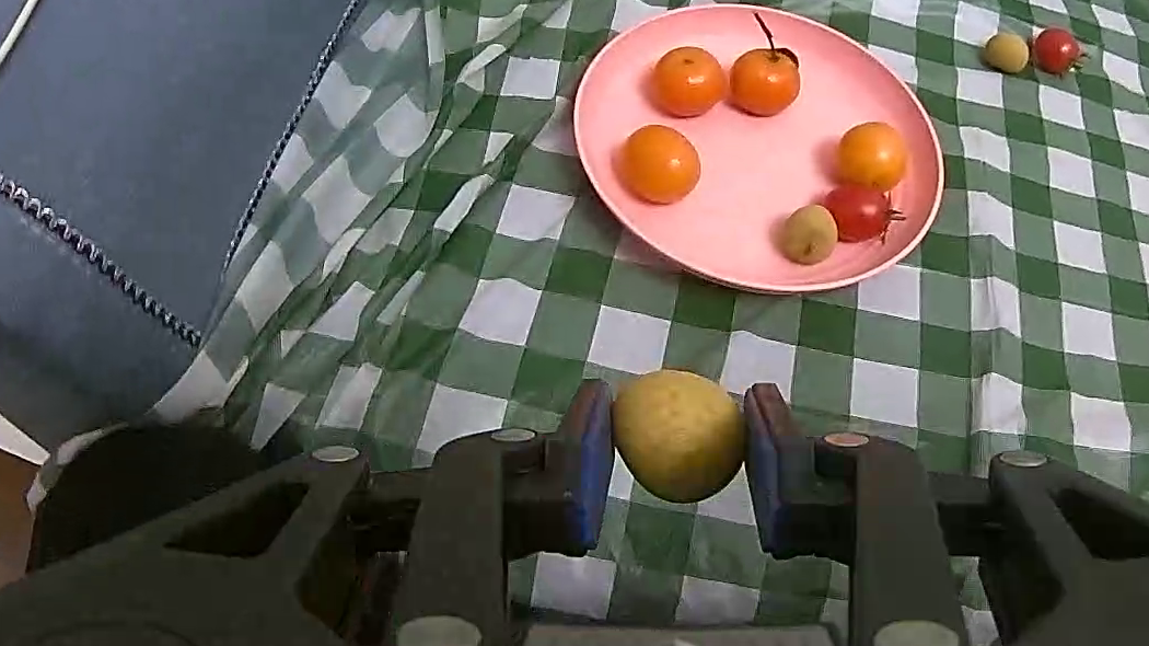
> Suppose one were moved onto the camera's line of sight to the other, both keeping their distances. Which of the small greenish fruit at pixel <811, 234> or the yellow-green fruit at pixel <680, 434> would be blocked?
The small greenish fruit
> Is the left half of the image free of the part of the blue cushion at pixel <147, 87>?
No
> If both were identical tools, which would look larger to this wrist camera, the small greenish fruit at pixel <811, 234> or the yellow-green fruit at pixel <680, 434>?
The yellow-green fruit
